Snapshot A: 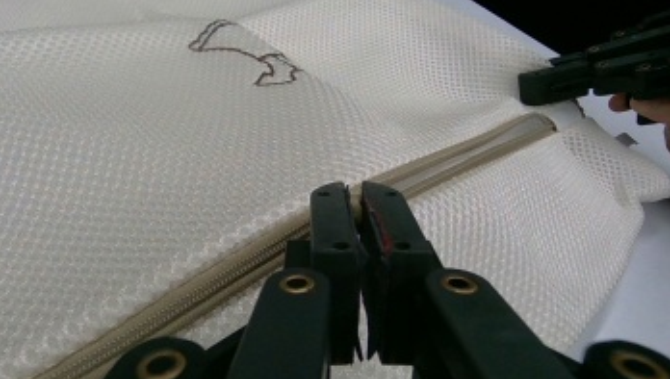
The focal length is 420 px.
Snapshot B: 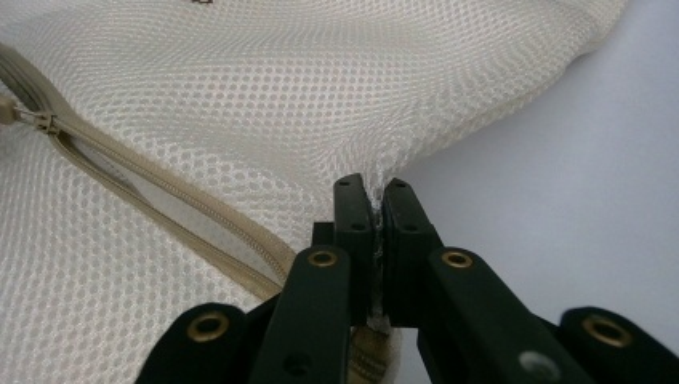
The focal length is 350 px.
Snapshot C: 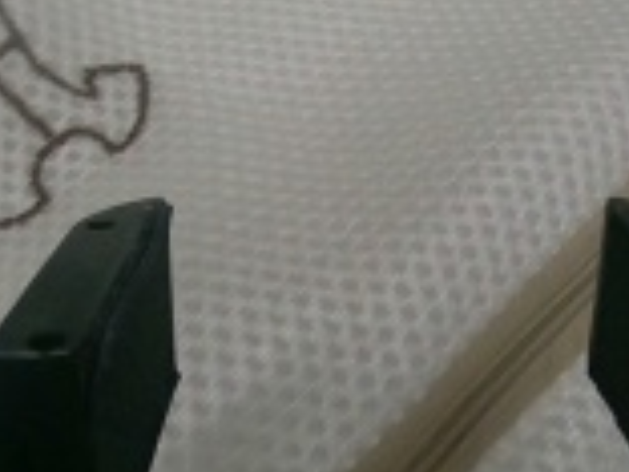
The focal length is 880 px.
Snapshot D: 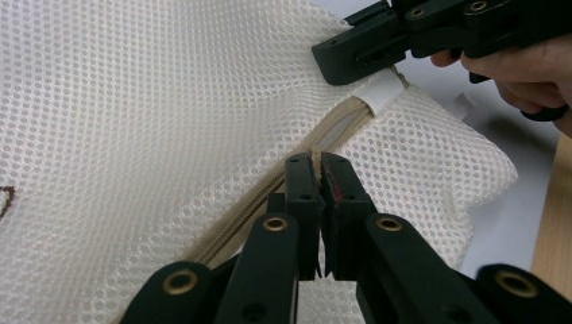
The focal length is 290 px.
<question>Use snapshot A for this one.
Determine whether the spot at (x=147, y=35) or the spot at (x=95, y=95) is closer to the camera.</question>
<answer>The spot at (x=95, y=95)</answer>
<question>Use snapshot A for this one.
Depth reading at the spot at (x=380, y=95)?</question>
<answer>~28.5 centimeters</answer>
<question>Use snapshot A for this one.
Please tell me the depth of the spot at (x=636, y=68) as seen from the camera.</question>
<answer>~24.6 centimeters</answer>
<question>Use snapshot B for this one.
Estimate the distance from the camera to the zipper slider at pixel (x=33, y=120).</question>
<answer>~15.1 centimeters</answer>
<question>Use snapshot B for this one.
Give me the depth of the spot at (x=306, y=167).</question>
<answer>~13.9 centimeters</answer>
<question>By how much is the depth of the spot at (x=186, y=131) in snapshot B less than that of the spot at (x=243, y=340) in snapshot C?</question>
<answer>2.1 centimeters</answer>
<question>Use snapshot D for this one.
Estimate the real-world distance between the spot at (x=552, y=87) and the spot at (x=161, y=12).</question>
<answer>~23.4 centimeters</answer>
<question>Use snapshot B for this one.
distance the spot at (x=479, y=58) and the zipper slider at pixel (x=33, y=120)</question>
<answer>~20.4 centimeters</answer>
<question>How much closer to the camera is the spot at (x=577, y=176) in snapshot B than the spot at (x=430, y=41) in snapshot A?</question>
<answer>14.3 centimeters</answer>
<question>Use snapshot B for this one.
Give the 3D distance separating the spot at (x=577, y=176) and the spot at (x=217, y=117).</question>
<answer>~16.9 centimeters</answer>
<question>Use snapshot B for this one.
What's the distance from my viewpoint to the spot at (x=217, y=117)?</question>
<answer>~14.3 centimeters</answer>
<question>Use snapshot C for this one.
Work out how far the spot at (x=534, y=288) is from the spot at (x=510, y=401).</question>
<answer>~2.2 centimeters</answer>
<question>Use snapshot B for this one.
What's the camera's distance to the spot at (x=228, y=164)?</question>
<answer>~11.4 centimeters</answer>
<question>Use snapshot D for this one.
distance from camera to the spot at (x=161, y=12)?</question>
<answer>~17.6 centimeters</answer>
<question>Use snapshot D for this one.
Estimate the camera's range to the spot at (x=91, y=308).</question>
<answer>~9.0 centimeters</answer>
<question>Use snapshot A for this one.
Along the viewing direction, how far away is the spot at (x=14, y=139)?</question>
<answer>~16.8 centimeters</answer>
